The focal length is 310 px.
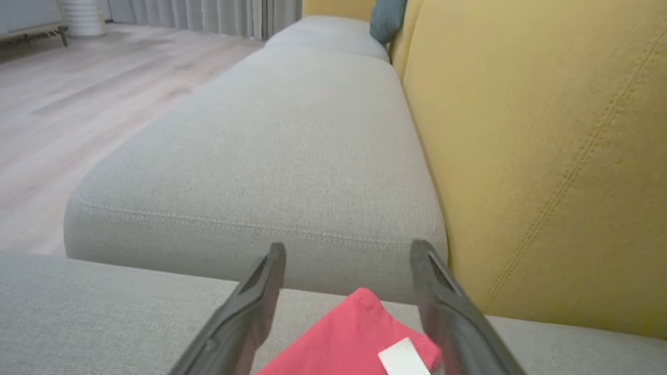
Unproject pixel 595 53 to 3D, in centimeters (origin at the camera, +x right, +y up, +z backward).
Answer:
(22.6, 11.6, -27.1)

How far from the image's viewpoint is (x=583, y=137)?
275 mm

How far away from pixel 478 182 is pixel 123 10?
4020 millimetres

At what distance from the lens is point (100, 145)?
3.984 ft

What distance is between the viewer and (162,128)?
0.56 m

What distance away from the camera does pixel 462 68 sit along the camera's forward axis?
58.6cm

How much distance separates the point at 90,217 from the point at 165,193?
10.1 cm

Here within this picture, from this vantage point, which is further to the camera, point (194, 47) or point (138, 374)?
point (194, 47)

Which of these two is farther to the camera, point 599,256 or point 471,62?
point 471,62

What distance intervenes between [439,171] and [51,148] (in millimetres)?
1366

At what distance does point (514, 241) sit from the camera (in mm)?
345

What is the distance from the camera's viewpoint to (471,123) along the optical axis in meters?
0.49

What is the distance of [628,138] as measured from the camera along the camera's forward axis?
0.833 ft

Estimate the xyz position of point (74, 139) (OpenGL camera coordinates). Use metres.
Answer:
(-0.999, 0.186, -1.245)

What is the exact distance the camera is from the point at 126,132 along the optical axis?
4.346 feet

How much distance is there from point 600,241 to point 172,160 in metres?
0.54

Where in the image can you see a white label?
(409,373)

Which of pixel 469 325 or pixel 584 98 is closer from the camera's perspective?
pixel 469 325
